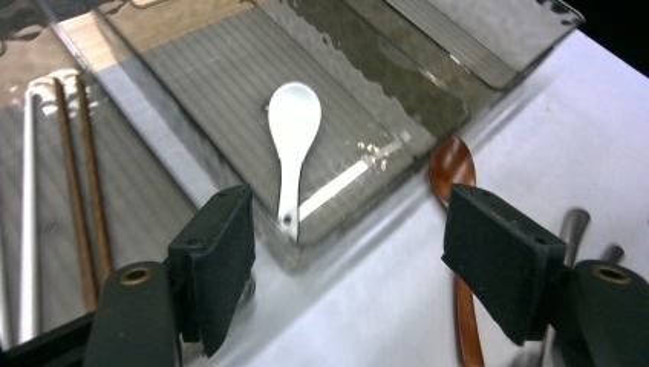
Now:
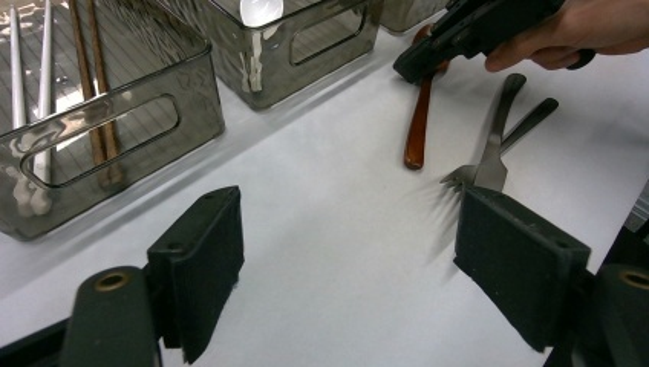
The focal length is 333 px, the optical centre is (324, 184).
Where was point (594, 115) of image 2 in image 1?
out of view
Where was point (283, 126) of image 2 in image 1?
[322, 295]
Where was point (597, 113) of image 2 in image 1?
out of view
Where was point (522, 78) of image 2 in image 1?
[586, 217]
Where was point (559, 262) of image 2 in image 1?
on the gripper
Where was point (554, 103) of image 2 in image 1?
[623, 253]
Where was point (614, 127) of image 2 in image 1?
out of view
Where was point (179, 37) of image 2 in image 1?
hidden
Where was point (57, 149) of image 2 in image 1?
hidden
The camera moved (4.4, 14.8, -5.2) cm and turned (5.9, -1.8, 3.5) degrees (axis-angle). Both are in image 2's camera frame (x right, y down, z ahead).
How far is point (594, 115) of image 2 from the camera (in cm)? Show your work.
Match in image 1: out of view, so can't triangulate
Depth by eye ≈ 31.7 cm
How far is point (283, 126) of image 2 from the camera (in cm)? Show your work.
Match in image 1: (322, 295)
Lens distortion: small
With the camera's turn undone = (322, 295) rotated by (-5.9, 1.8, -3.5) degrees = (341, 334)
Disparity in y = 334 - 126 = 208 px
Pixels from centre = 334 - 184 = 150 px
Depth = (focal length · move down - pixels from centre · move ahead) / disparity = (333 · 14.8 - 150 · (-5.2)) / 208 = (4928.4 - (-780)) / 208 = 5708.4 / 208 = 27.4 cm
